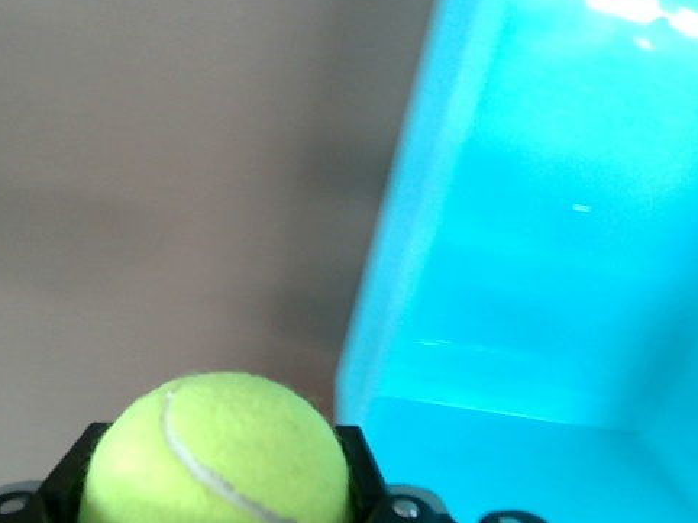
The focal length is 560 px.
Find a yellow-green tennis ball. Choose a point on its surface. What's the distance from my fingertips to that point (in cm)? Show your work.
Where the fingertips would meet: pixel (228, 451), depth ≈ 16.4 cm
Yellow-green tennis ball: pixel (215, 491), depth ≈ 10.9 cm
Forward = object depth - fingertip depth = 10.9 - 16.4 = -5.5 cm
Right of the fingertips ≈ 0.1 cm
Down from the fingertips ≈ -1.2 cm
Straight-line distance = sqrt(forward^2 + right^2 + down^2) = sqrt((-5.5)^2 + 0.1^2 + (-1.2)^2) = 5.6 cm
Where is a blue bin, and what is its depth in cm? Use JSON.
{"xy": [533, 367], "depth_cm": 36.9}
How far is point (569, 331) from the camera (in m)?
0.358
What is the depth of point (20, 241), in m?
0.341
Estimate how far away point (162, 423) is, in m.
0.122
